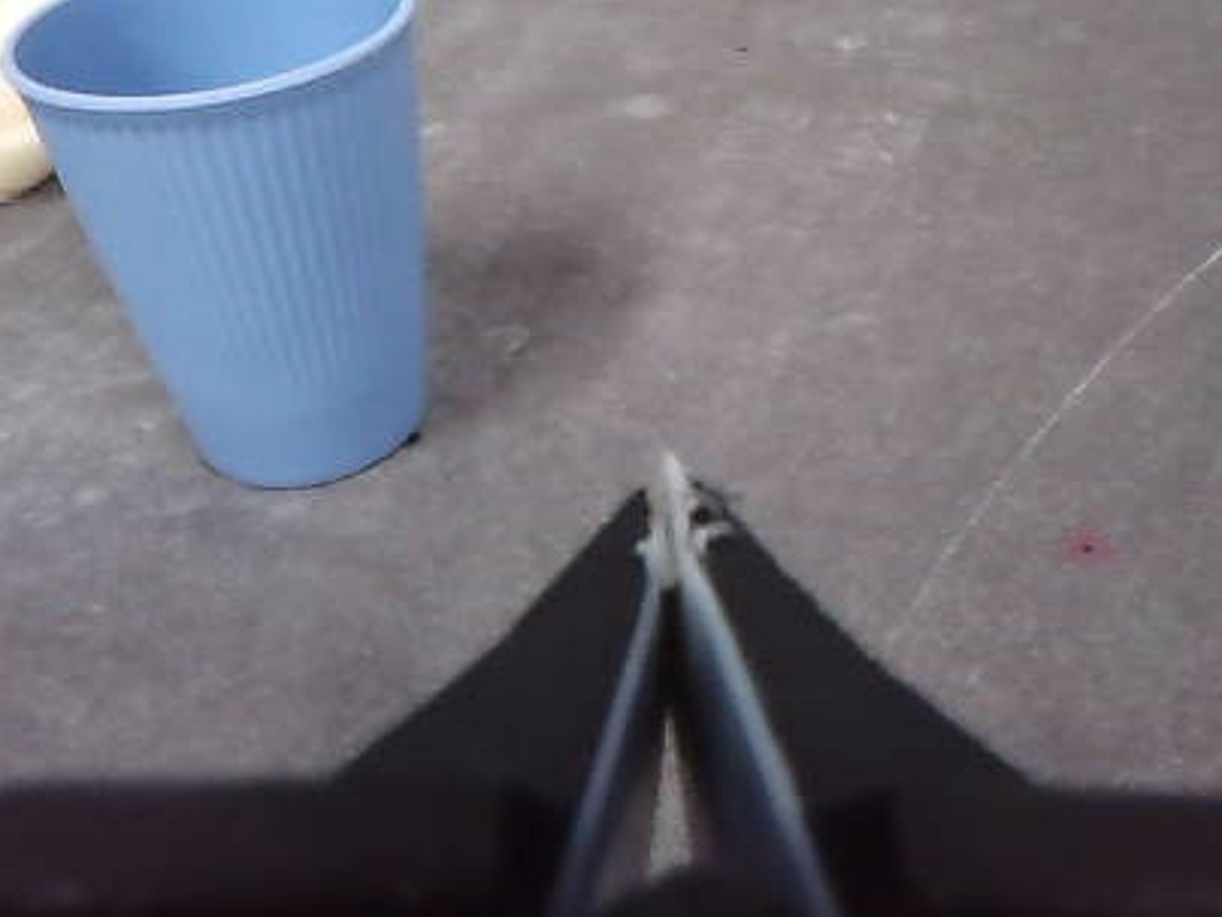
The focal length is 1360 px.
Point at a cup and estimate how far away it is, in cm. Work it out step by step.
Location: (246, 213)
Opposite edges: (84, 225), (422, 209)
Size in the image = sqrt((422 - 84)^2 + (225 - 209)^2) = 338 px
Real size: about 6.9 cm
Distance from the camera = focal length * real size / size in the image = 1360 * 6.9 / 338 = 27.8 cm
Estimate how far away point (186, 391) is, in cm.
30.7
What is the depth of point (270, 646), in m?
0.279
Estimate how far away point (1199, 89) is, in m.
0.457
